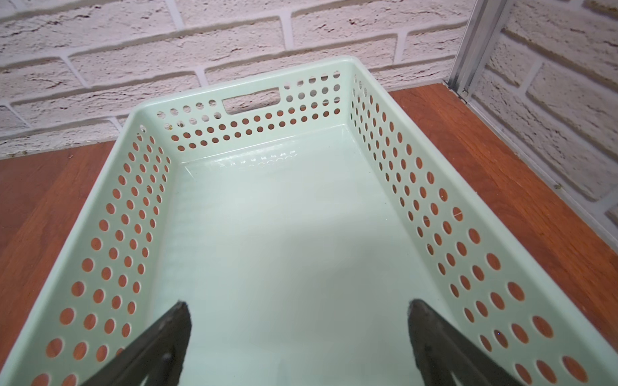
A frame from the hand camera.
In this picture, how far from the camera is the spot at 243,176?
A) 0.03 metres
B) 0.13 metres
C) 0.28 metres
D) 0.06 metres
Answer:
C
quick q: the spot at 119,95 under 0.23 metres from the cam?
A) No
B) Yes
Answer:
A
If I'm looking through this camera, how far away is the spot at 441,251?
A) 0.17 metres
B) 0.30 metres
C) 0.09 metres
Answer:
A
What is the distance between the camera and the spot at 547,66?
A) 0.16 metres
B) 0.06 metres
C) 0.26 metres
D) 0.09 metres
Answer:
C
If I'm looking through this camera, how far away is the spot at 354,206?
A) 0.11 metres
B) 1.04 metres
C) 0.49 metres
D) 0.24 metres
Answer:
D
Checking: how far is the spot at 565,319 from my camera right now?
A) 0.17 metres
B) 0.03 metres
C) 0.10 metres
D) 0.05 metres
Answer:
C
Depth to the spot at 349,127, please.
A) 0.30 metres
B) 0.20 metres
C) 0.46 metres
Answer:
A
